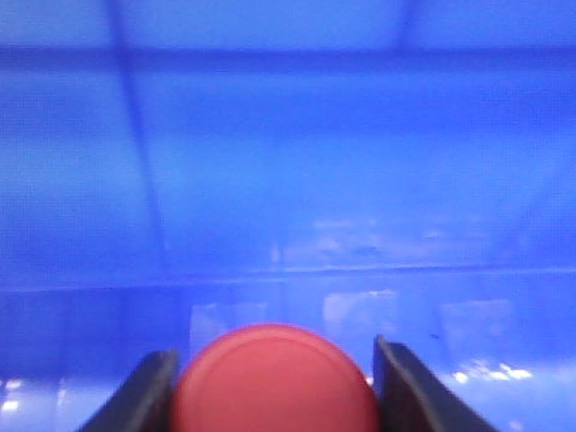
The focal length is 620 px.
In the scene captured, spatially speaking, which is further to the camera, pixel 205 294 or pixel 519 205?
pixel 205 294

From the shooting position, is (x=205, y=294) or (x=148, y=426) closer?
(x=148, y=426)

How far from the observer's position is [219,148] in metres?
0.190

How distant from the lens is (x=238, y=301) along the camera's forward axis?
0.261 meters

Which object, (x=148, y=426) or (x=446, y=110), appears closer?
(x=148, y=426)

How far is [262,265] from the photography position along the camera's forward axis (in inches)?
10.02

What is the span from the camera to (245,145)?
0.190 metres

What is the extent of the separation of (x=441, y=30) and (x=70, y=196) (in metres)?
0.125

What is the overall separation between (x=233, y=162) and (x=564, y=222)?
13.6 centimetres

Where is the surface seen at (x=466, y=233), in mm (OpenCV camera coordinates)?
(70, 7, 247)

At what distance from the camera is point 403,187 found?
21.6 centimetres

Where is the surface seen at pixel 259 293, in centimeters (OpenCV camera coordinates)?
(-1.2, 3.3, 26.4)

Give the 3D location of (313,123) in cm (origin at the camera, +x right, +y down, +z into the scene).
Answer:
(0.8, -2.7, 18.4)

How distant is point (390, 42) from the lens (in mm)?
162

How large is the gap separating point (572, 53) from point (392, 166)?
6.0cm

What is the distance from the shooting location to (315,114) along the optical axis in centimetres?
18.1

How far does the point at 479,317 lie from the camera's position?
0.268 m

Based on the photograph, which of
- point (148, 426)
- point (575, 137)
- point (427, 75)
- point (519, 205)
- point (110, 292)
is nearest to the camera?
point (148, 426)

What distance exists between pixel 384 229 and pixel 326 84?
83 mm

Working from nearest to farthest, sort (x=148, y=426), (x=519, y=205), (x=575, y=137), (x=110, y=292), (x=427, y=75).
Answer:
(x=148, y=426) → (x=427, y=75) → (x=575, y=137) → (x=519, y=205) → (x=110, y=292)

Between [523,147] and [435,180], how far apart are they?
29 millimetres

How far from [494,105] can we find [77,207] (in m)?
0.137

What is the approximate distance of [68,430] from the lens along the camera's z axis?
0.227 m
